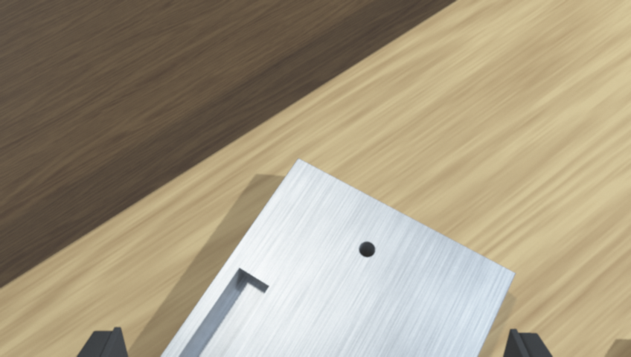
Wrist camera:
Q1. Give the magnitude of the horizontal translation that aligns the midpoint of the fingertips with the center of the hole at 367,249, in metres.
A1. roughly 0.062 meters

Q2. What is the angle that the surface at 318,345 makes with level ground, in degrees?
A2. roughly 0 deg

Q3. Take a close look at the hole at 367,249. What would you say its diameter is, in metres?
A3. roughly 0.008 meters

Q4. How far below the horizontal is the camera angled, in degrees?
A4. roughly 65 deg

